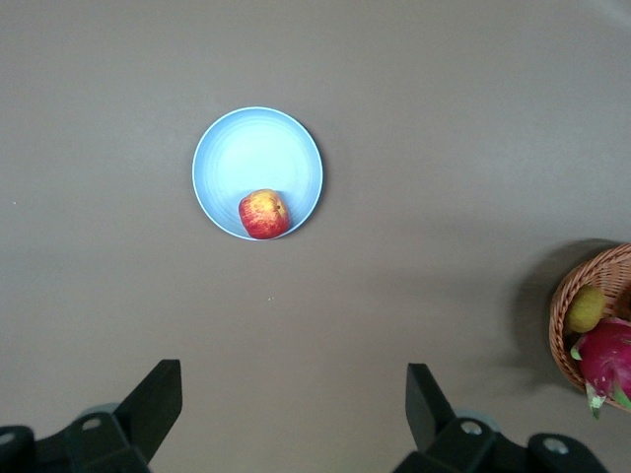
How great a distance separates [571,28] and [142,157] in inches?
26.33

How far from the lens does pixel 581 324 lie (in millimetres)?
542

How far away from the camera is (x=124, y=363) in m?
0.67

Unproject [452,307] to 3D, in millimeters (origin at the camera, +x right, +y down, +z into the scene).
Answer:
(216, 109, 618)

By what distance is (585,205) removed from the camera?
1.903 ft

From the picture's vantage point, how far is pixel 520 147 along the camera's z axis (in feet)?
1.88

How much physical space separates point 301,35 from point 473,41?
0.25 meters

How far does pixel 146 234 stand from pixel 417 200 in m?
0.44

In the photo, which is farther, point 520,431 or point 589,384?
point 520,431

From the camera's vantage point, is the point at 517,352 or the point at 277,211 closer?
the point at 277,211

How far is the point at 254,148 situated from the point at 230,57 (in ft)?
0.46

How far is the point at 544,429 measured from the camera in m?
0.64

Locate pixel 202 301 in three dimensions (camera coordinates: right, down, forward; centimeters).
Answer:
(-19.5, 10.1, 64.1)

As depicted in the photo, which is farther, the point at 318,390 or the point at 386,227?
the point at 318,390

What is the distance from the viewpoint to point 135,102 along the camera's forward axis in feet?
1.95

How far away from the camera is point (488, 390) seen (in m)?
0.64

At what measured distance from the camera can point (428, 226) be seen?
0.60 metres

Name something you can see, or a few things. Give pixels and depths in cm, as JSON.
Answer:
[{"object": "pale blue plate", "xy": [256, 149], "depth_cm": 58.9}, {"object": "red apple", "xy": [263, 214], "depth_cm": 53.7}]
